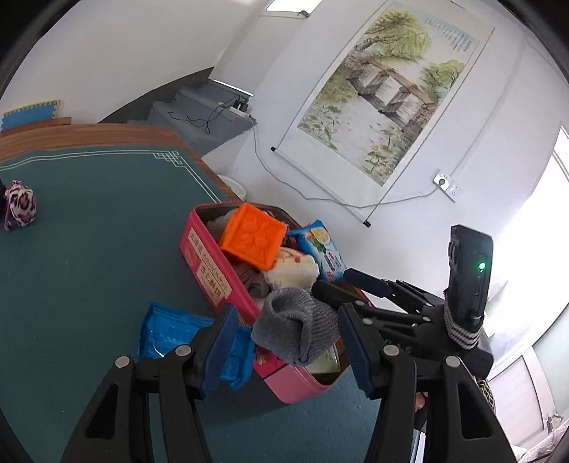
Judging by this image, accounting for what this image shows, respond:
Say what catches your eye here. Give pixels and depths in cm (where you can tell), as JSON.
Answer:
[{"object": "pink rectangular tin box", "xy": [205, 264], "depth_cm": 22.5}, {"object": "leopard-print fabric pouch", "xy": [20, 207]}, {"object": "orange embossed plastic cube", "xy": [253, 240], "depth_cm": 21.6}, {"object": "blue crinkled plastic packet", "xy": [167, 329], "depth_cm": 15.8}, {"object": "grey ribbed knit sock", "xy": [293, 326], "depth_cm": 14.4}, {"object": "green felt tabletop", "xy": [89, 249]}]

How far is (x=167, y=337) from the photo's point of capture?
153 millimetres

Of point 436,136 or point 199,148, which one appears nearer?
point 436,136

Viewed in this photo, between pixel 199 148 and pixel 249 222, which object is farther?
pixel 199 148

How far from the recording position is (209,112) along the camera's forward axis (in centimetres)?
130.0

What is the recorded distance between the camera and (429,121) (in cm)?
82.4

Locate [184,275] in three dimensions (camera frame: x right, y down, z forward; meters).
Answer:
(-0.121, 0.029, 0.236)

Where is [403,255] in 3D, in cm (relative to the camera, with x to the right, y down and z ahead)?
(63.4, 2.8, 107.8)

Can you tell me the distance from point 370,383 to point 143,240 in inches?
10.96

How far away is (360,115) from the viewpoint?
1.012m

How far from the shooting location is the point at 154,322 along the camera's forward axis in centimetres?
15.5

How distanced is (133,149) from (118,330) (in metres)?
0.419

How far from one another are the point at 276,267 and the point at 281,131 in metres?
1.318

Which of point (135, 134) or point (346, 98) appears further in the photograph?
point (346, 98)

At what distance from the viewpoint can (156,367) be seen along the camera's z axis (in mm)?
65

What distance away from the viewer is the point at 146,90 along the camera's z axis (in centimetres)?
119.2

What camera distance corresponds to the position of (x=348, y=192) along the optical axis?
1.165 meters

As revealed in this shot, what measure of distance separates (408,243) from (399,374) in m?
1.165
